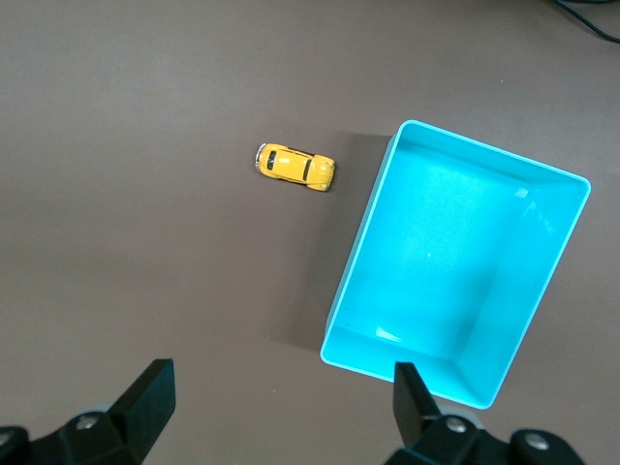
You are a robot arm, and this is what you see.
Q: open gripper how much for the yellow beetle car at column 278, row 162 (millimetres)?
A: 42
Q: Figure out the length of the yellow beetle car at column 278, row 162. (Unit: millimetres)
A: 111
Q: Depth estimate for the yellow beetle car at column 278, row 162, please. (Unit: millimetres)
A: 509
